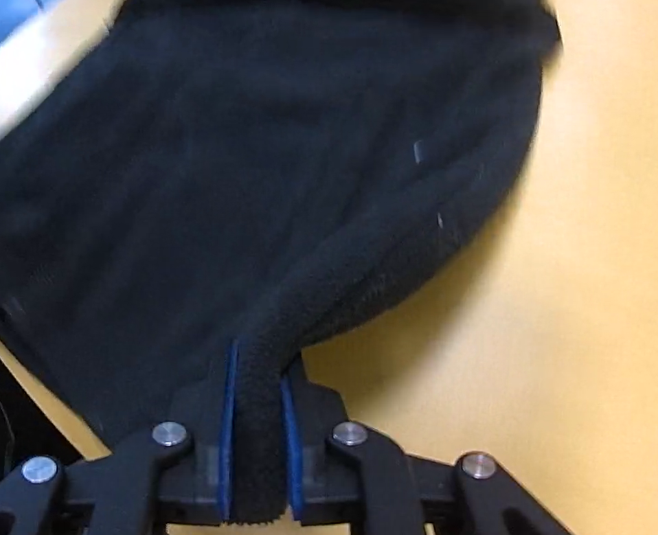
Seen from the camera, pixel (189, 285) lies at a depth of 21.8 cm.
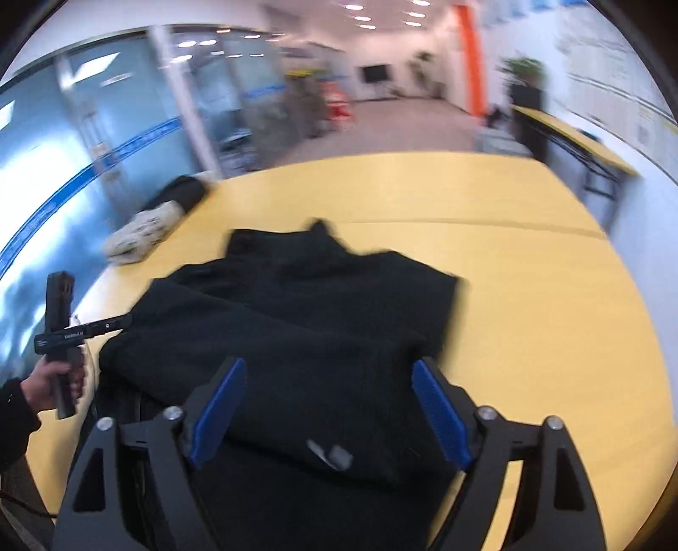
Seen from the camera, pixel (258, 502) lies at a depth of 16.8 cm.
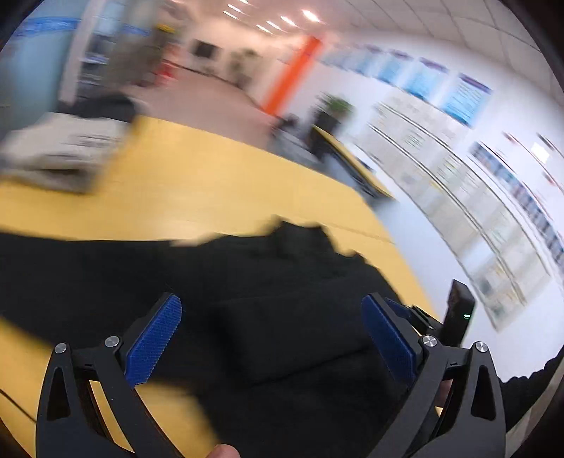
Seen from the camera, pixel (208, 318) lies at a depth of 24.3 cm.
